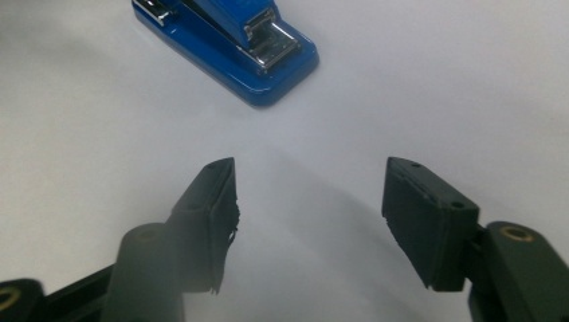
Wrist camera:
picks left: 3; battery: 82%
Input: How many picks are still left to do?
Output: There are 3 picks left.
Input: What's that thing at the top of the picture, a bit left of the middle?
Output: A blue stapler
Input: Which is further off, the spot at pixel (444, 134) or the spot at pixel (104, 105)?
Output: The spot at pixel (104, 105)
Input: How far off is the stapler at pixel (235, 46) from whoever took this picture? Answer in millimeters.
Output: 150 millimeters
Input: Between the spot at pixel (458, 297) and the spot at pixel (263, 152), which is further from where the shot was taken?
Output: The spot at pixel (263, 152)
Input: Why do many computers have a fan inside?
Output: The fan moves air through the computer to keep its parts from overheating.
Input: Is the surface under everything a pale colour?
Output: Yes, it is.
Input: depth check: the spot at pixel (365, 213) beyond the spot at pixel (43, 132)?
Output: No
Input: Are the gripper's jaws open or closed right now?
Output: Open
